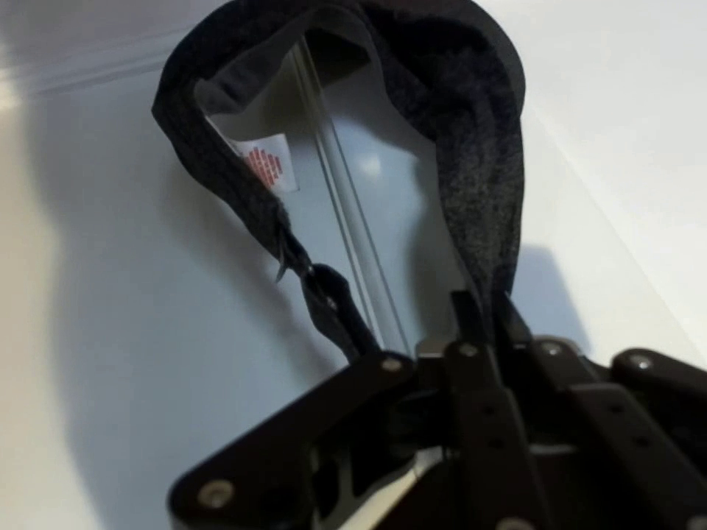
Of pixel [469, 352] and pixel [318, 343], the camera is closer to pixel [469, 352].
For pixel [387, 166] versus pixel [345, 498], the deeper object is pixel [387, 166].
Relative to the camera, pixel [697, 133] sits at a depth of 27.6 cm.
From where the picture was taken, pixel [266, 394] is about 24.1 cm away.
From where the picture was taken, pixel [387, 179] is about 26.8 cm away.
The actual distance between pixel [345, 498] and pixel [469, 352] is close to 4.3 cm.
